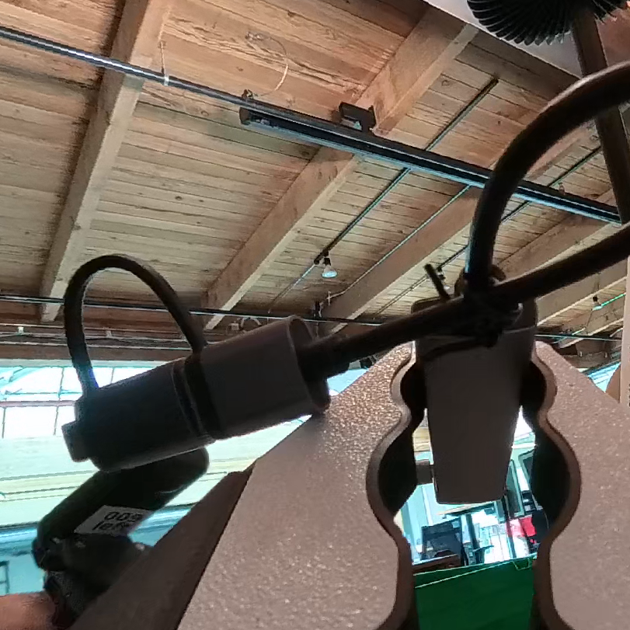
1. Does the spot at pixel (x=70, y=544) appear closer to the camera than the spot at pixel (x=326, y=42) in this picture? (yes/no)
Yes.
2. The spot at pixel (x=242, y=154) is it farther from camera than the spot at pixel (x=523, y=476)? (yes/no)
Yes.
3. Where along the depth axis is the spot at pixel (x=33, y=203), counting from the camera?
I'd estimate 4.70 m.
4. Report the depth difference of the spot at pixel (x=457, y=211) with respect to the spot at pixel (x=93, y=537).
By about 4.52 m.
5. Distance from the spot at pixel (x=326, y=42) to the spot at pixel (x=93, y=537)?
Estimated: 3.46 m.
6. Q: distance between the spot at pixel (x=33, y=203) and the spot at pixel (x=70, y=544)?
The distance is about 4.62 m.
7. how far the spot at pixel (x=242, y=154) from the spot at pixel (x=523, y=476)
Roughly 2.67 m.
